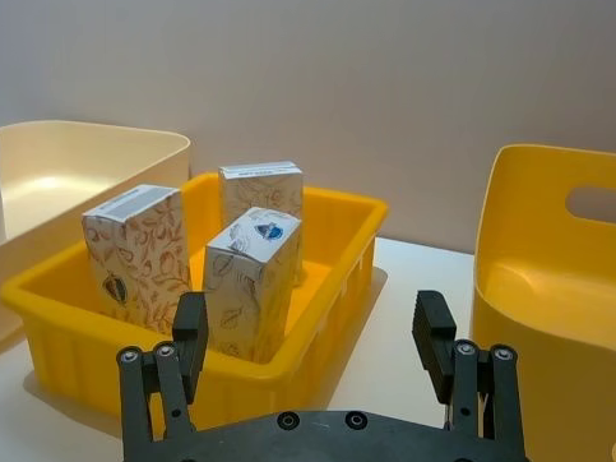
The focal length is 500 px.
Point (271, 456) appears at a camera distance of 4 inches.
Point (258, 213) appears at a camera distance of 12 inches.
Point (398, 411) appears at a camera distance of 12 inches.
